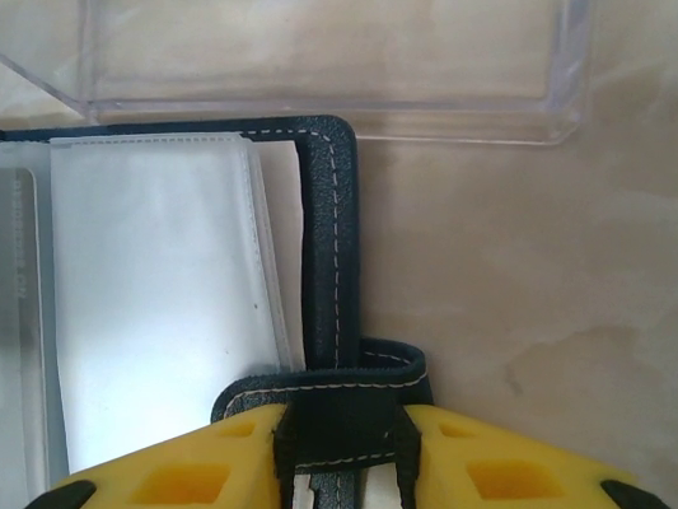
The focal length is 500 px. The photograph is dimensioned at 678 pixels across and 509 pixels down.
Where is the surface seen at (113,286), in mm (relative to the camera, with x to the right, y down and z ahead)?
(-48, 7, 106)

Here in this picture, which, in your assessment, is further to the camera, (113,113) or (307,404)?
(113,113)

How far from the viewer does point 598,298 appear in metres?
0.081

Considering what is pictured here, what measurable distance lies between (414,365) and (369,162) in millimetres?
38

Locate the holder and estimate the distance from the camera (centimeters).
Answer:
(328, 247), 9.0 centimeters

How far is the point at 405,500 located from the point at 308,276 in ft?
0.148

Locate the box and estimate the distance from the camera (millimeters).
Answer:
[321,69], 95 millimeters

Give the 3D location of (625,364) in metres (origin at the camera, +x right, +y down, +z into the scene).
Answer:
(0.046, 0.018, 0.080)

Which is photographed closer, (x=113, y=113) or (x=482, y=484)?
(x=482, y=484)

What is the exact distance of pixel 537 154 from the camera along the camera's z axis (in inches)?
3.22

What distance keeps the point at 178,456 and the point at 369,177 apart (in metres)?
0.056

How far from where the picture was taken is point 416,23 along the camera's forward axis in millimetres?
87

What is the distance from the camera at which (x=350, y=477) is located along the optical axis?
0.096 metres

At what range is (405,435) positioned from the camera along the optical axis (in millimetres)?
84

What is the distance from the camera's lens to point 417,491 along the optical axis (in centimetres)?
8.2

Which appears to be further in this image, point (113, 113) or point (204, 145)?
point (113, 113)

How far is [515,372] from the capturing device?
8.7 cm

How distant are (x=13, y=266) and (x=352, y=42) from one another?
9.2cm

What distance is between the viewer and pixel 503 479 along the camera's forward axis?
7.2 cm
